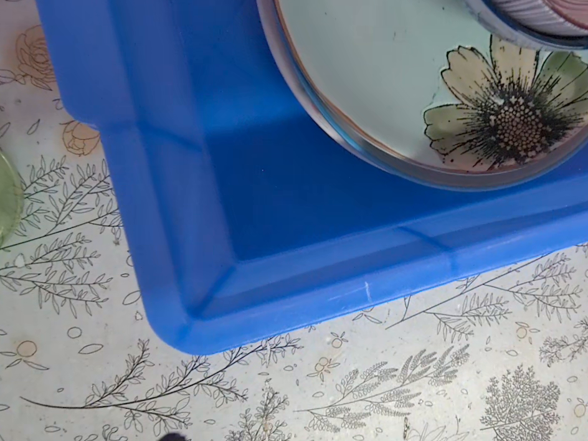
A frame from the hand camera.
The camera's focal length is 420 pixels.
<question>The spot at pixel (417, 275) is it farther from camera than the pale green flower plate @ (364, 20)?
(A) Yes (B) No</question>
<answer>(B)</answer>
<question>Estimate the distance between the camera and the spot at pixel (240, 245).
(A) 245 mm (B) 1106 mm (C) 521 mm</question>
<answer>(A)</answer>
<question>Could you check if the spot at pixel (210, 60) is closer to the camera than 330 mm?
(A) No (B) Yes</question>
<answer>(B)</answer>
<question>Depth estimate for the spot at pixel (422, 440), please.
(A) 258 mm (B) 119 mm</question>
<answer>(A)</answer>
